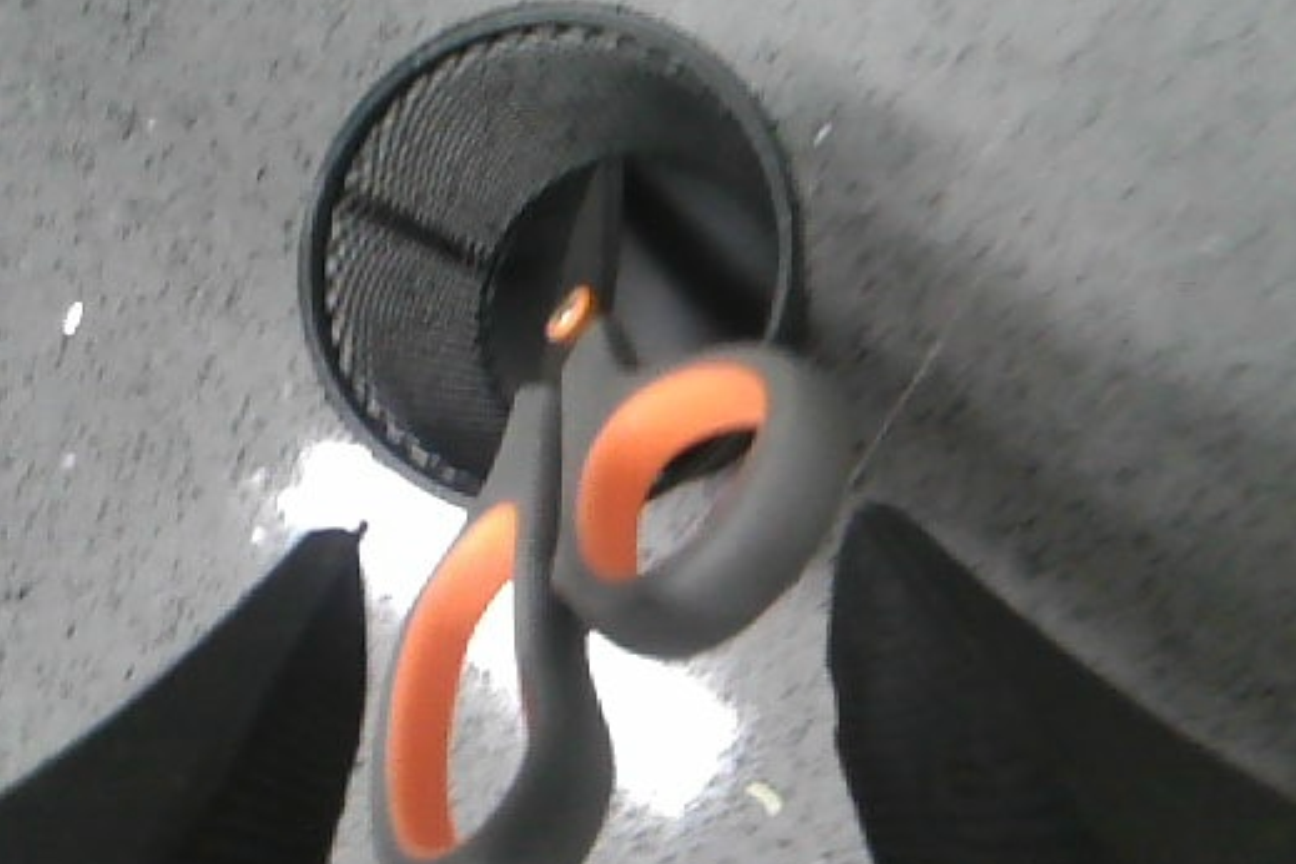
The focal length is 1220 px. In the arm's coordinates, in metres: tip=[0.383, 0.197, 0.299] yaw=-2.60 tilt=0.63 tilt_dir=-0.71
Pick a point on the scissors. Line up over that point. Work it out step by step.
Scissors: at (600, 425)
Going straight down, the gripper lands at: (627, 603)
Gap right in the picture ≈ -0.007 m
Gap up in the picture ≈ 0.021 m
Picture right, in the arm's axes = (cos(yaw), sin(yaw)) = (cos(-2.60), sin(-2.60)) = (-0.857, -0.516)
Picture up, in the arm's axes = (-sin(yaw), cos(yaw)) = (0.516, -0.857)
Move = gap right × picture right + gap up × picture up = -0.007 × (-0.857, -0.516) + 0.021 × (0.516, -0.857) = (0.017, -0.014) m
Target = tip + move = (0.383, 0.197) + (0.017, -0.014) = (0.400, 0.183) m
Length of the move = √(0.017² + (-0.014)²) = 0.022 m
Lined up before the move (within 0.02 m)? 0.022 ≥ 0.02, so no
